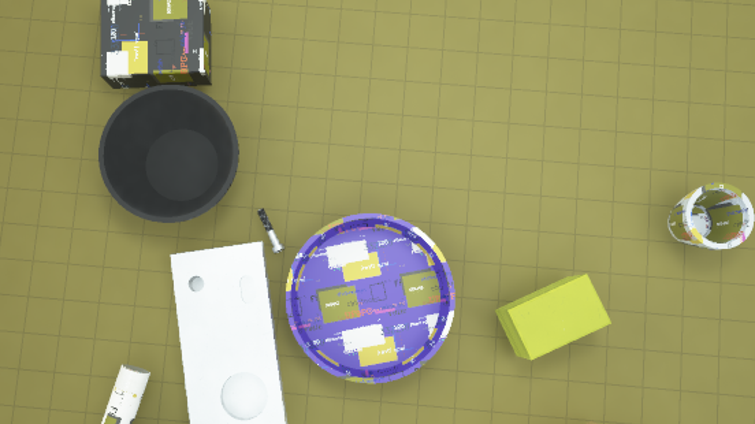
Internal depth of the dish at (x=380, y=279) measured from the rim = 2.3 cm
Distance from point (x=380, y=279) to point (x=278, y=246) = 7.9 cm
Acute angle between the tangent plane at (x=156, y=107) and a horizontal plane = 67 deg
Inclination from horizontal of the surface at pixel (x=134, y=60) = 0 deg
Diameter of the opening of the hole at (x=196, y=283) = 1.2 cm
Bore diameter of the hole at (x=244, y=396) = 3.4 cm
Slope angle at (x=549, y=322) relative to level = 0 deg
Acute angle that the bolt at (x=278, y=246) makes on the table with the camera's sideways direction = 64 deg
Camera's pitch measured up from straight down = 9 deg
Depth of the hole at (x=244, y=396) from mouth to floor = 0.9 cm
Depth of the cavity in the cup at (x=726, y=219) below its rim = 3.8 cm
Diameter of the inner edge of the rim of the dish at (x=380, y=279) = 11.1 cm
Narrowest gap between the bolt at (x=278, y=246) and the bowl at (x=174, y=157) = 2.9 cm
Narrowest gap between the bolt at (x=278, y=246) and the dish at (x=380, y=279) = 1.6 cm
